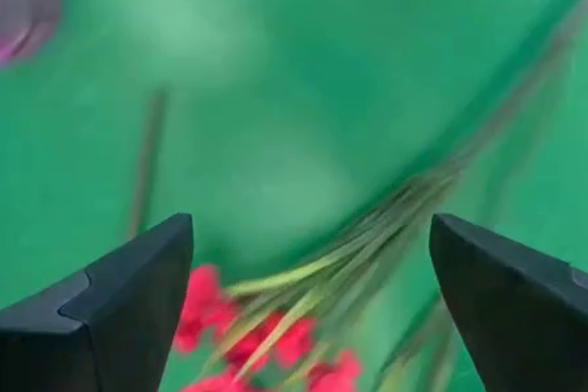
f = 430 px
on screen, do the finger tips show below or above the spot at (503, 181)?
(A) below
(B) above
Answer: A
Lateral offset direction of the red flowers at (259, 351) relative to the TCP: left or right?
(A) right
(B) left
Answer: B
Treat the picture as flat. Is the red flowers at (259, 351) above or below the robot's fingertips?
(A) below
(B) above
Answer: A
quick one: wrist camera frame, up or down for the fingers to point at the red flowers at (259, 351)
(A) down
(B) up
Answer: A
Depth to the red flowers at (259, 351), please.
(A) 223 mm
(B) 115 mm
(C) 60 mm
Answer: A
